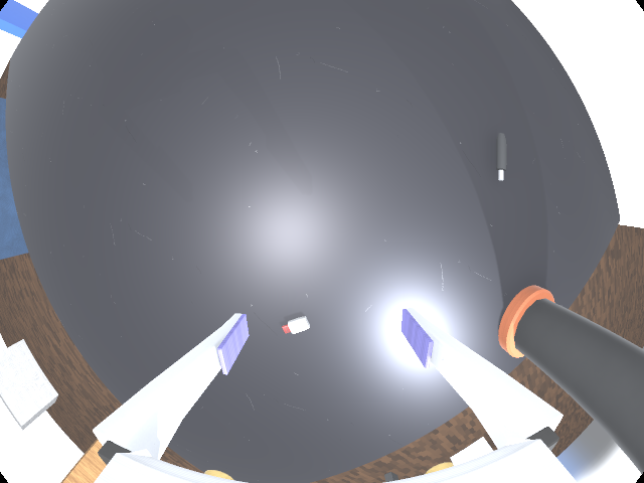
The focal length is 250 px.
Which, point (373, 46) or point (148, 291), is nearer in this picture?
point (373, 46)

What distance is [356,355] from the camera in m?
0.225

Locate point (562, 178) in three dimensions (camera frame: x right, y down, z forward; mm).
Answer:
(304, -79, 197)

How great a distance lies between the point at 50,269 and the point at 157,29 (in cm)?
38.1

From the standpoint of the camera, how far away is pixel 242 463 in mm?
258

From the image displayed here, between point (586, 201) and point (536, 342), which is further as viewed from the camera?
point (586, 201)

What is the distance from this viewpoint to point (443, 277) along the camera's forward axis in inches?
8.40

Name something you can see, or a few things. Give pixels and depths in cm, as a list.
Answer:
- plug (296,325): 21.2 cm

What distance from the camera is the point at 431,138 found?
19.5 centimetres

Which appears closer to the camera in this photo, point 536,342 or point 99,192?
point 536,342

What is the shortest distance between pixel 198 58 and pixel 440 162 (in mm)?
262

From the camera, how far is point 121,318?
0.731 ft

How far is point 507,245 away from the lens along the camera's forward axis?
0.685 feet

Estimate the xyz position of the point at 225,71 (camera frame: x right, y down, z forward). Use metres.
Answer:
(-0.092, -0.163, 0.185)

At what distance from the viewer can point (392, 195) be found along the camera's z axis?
0.203 m

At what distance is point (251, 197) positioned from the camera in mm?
203

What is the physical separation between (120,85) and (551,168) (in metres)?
0.530

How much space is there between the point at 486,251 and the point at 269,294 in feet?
0.710
